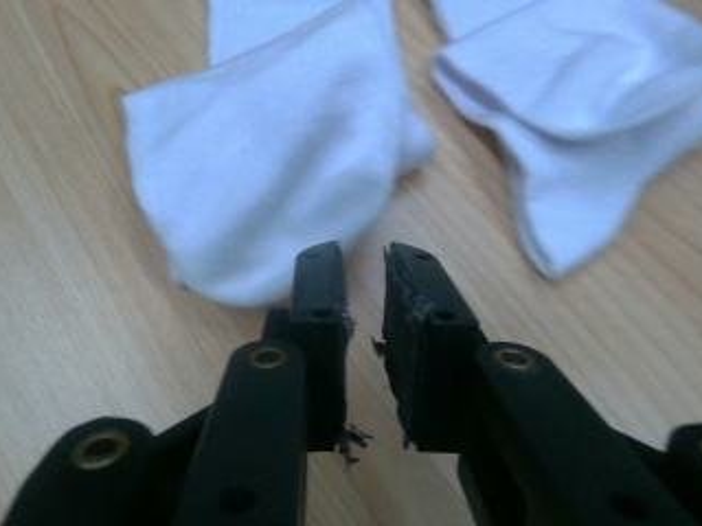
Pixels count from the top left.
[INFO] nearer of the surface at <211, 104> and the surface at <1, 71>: surface at <211, 104>
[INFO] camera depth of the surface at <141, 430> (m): 0.060
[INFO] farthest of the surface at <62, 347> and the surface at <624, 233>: surface at <624, 233>
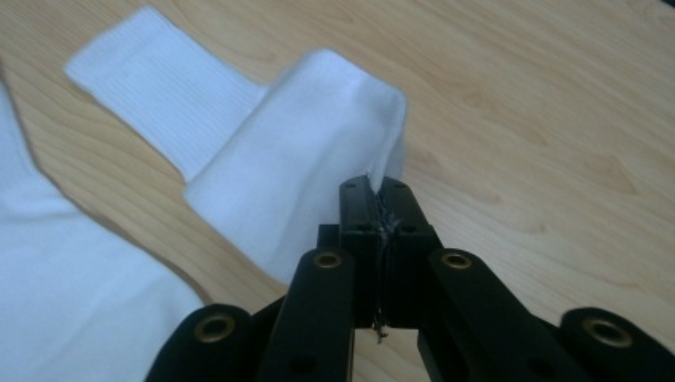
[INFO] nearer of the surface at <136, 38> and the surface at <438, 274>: surface at <438, 274>
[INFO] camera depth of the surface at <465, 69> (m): 0.251
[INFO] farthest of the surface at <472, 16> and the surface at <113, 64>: surface at <472, 16>
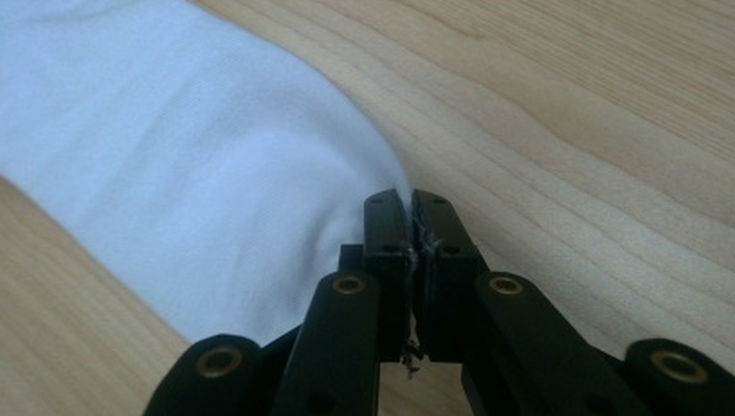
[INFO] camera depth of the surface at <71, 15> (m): 0.146
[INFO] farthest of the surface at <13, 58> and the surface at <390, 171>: surface at <13, 58>
